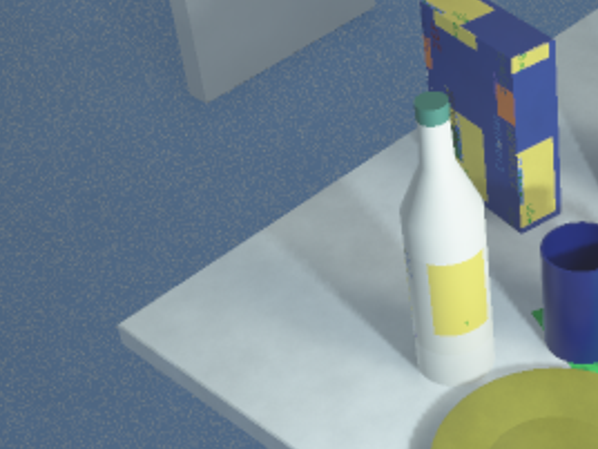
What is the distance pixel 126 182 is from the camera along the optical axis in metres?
2.842

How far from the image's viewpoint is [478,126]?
1523 millimetres

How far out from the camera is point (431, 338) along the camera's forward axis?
1349mm

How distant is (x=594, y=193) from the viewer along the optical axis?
1581 mm

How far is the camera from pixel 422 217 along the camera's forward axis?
1267 mm

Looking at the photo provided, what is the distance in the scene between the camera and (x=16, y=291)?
262.1 centimetres
